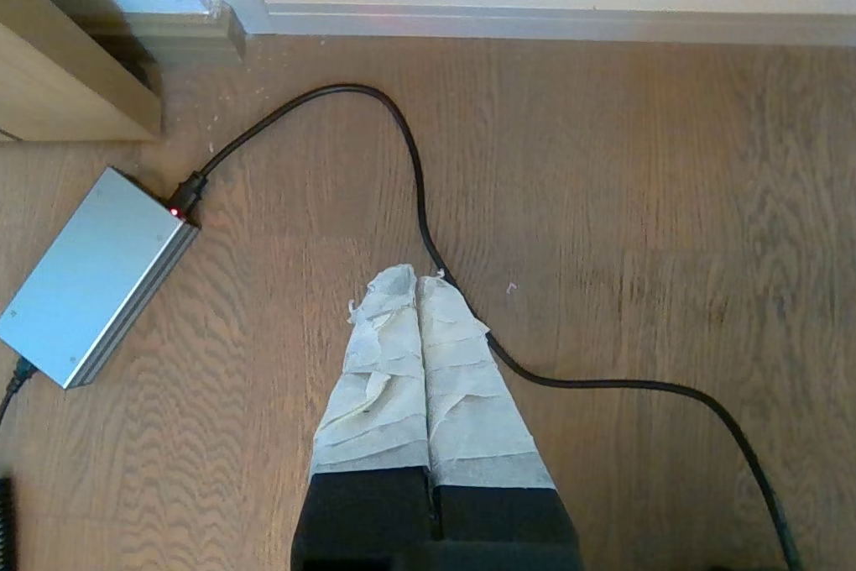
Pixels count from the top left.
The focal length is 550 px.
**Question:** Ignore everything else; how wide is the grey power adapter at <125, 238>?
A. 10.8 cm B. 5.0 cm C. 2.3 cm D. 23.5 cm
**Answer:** A

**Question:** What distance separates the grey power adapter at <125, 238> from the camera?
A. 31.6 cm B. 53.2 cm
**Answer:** B

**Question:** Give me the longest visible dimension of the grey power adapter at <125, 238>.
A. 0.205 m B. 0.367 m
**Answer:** A

